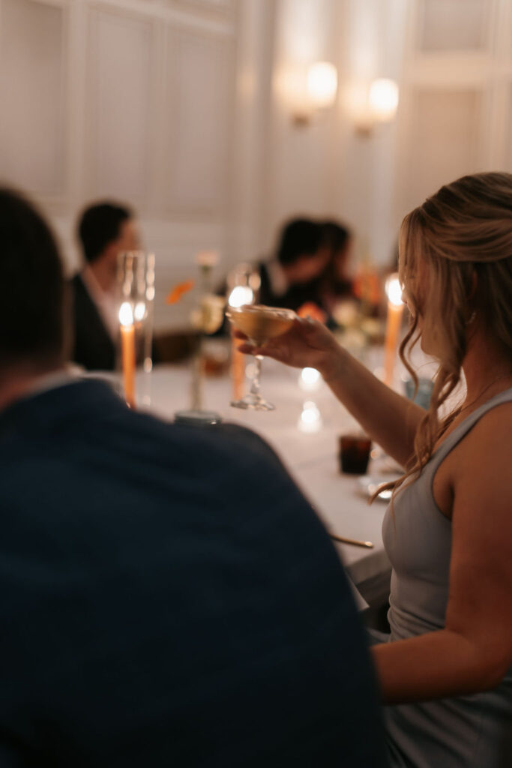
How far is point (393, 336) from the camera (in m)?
2.77
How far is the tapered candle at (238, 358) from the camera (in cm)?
244.1
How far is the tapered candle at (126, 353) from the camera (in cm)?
208.2
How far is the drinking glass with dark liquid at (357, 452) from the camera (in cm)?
208.4
